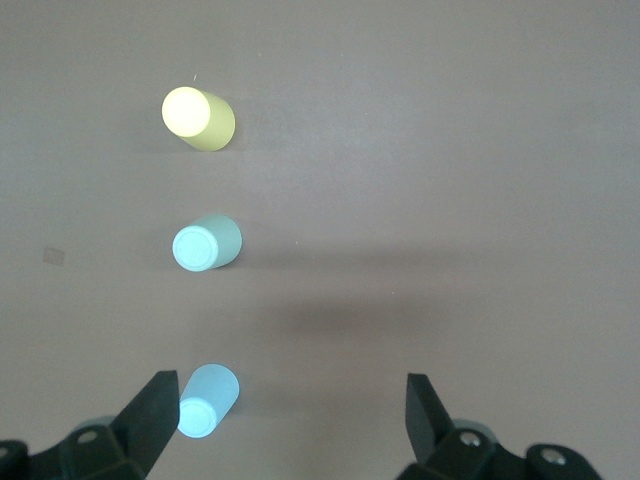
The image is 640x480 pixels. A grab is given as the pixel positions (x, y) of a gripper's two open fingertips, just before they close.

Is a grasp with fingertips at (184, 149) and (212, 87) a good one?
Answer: Yes

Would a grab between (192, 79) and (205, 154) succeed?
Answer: Yes

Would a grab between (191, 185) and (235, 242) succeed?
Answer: No

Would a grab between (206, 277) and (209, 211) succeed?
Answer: Yes

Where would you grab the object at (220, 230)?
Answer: [[193, 215], [221, 273]]

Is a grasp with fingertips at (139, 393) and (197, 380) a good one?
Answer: No

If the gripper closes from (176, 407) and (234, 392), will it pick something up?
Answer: Yes

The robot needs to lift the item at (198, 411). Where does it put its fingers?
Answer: [[178, 390], [230, 419]]

